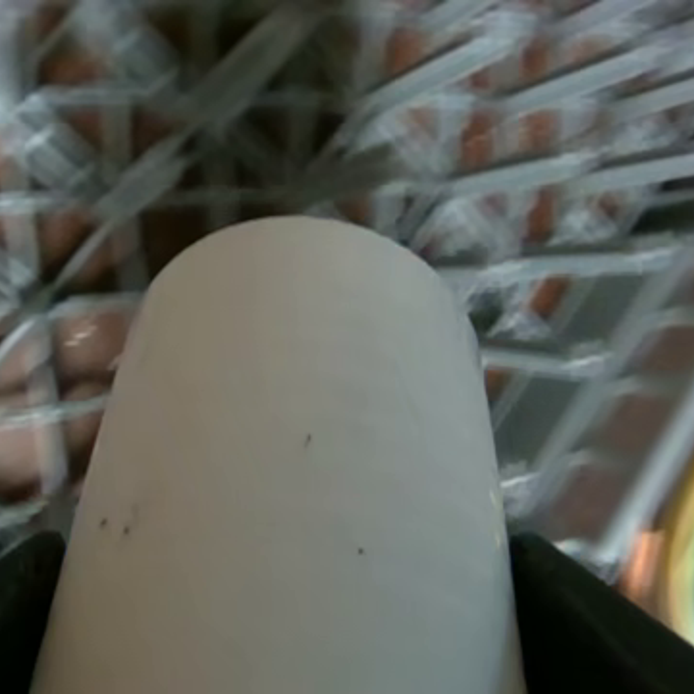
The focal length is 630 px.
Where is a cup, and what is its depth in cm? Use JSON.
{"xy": [301, 463], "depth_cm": 7.6}
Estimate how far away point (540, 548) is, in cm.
8.6
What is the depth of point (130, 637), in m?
0.067
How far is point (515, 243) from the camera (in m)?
0.318
